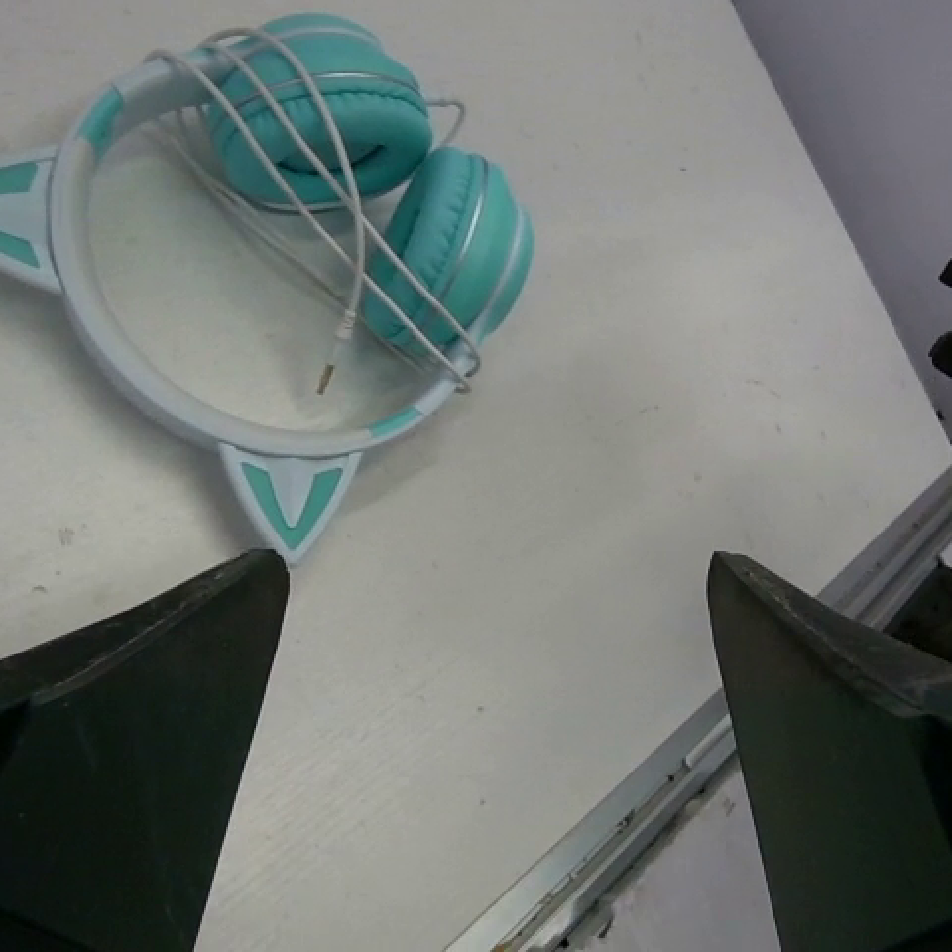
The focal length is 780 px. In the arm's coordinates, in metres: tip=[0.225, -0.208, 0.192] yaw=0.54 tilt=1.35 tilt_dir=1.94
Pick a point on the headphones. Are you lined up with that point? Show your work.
Headphones: pixel (312, 123)
Going straight down, the gripper lands at: (222, 685)
Error right in the picture ~ -0.020 m (measured in the arm's xy plane; from this camera angle, the point appears right of the landing spot)
Error up in the picture ~ 0.195 m
Picture right, in the arm's axes = (cos(yaw), sin(yaw)) = (cos(0.54), sin(0.54)) = (0.858, 0.514)
Picture up, in the arm's axes = (-sin(yaw), cos(yaw)) = (-0.514, 0.858)
Move = error right * picture right + error up * picture up = -0.020 * (0.858, 0.514) + 0.195 * (-0.514, 0.858) = (-0.117, 0.157) m
New position = tip + move = (0.225, -0.208) + (-0.117, 0.157) = (0.108, -0.051) m
Length of the move = sqrt((-0.117)**2 + 0.157**2) = 0.196 m
Lined up (within 0.02 m)? 0.196 >= 0.02, so no
